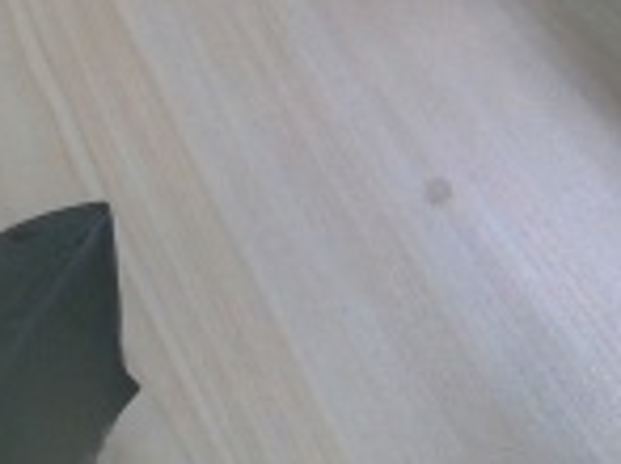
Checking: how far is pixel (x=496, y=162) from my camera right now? approx. 19.1 cm
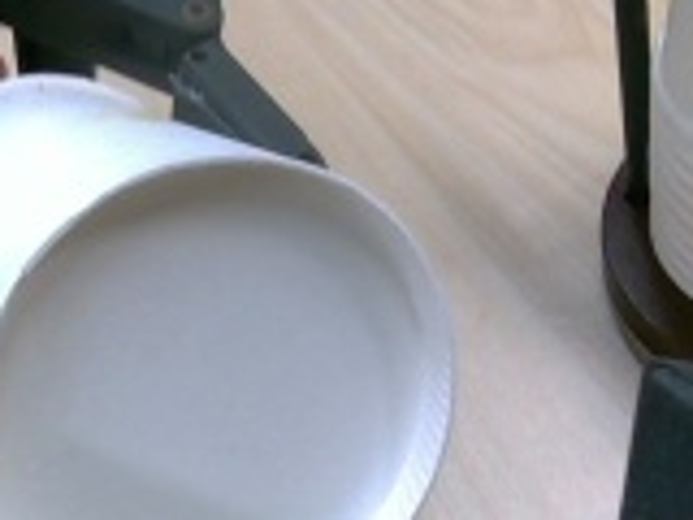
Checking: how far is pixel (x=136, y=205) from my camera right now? approx. 8.7 cm
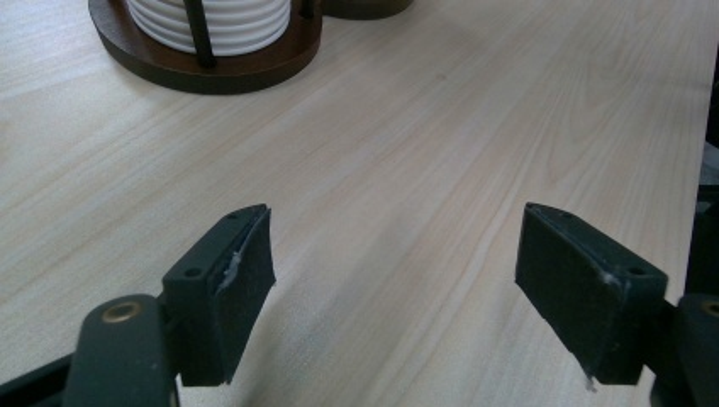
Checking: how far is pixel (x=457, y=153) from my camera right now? approx. 18.0 cm
